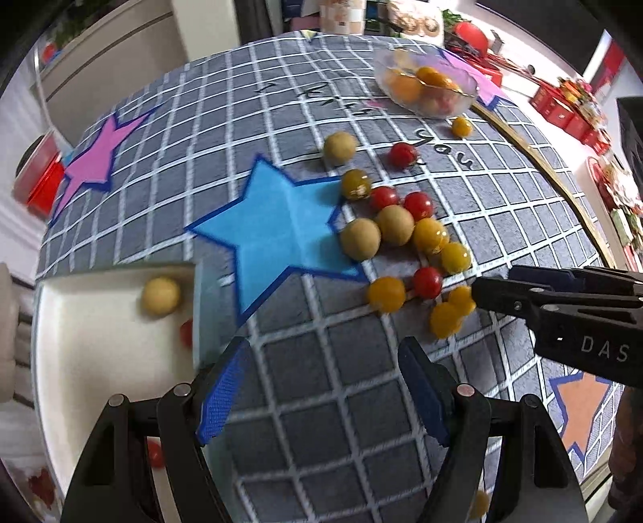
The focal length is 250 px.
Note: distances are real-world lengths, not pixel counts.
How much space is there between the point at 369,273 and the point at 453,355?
77mm

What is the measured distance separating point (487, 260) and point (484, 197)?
64 millimetres

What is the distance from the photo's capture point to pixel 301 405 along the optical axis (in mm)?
128

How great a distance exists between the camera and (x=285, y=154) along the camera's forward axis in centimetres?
18.8

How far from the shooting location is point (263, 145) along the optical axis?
19.3cm

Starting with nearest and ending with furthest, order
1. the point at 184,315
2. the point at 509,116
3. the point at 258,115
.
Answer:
the point at 184,315
the point at 258,115
the point at 509,116

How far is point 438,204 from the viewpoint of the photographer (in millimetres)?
173

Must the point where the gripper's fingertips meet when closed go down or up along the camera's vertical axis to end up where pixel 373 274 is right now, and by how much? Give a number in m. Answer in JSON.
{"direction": "up", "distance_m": 0.035}

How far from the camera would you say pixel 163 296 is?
12.7 centimetres

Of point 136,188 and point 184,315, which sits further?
point 136,188

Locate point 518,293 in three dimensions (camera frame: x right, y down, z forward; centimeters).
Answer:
(9.7, 0.9, 9.5)

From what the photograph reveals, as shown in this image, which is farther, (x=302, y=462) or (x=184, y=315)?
(x=184, y=315)

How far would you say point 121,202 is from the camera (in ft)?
0.574

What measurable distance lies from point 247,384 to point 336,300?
0.074 metres

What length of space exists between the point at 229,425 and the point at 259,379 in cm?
3.7

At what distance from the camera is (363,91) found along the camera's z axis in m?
0.226

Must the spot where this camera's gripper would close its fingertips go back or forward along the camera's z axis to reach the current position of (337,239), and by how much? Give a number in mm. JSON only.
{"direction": "forward", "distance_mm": 32}

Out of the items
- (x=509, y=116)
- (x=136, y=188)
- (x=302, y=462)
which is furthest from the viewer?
(x=509, y=116)

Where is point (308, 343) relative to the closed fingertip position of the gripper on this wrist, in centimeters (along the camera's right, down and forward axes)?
(-0.9, 0.5, 1.0)

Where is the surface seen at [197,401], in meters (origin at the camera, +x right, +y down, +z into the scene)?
(-0.041, 0.042, 0.066)

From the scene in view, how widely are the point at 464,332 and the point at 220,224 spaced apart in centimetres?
18.5

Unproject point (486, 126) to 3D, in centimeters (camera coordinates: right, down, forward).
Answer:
(20.4, -18.5, 21.9)

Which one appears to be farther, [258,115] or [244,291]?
[258,115]

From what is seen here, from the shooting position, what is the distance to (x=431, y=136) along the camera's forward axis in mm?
202

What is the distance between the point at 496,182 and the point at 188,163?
29.4cm

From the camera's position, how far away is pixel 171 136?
20.6cm

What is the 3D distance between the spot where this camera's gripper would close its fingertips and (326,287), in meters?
0.035
